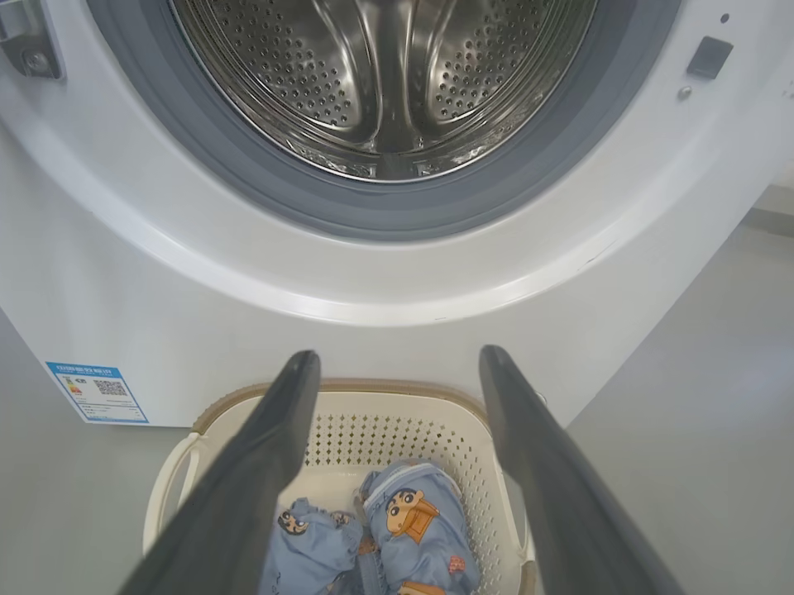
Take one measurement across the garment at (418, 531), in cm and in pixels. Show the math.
Physical size ≈ 8.4 cm
Endpoints: (376, 542), (464, 520)
Size in the image = sqrt((464 - 376)^2 + (542 - 520)^2) = 91 px
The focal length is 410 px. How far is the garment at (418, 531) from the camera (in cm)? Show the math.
Distance from the camera = focal length * physical size / size in the image = 410 * 8.4 / 91 = 37.8 cm
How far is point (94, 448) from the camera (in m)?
0.44
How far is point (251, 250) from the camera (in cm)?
31.1
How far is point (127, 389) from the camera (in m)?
0.39
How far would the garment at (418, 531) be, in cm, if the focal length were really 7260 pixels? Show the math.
Distance from the camera = focal length * physical size / size in the image = 7260 * 8.4 / 91 = 670.2 cm
